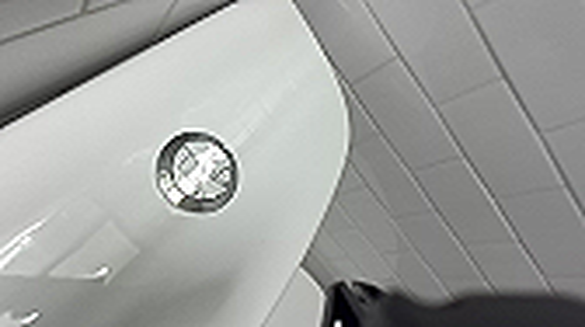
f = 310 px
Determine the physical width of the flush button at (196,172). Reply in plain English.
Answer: The width of the flush button at (196,172) is 5.2 centimetres.
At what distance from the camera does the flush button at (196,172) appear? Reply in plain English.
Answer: The flush button at (196,172) appears at a camera distance of 21.5 centimetres.
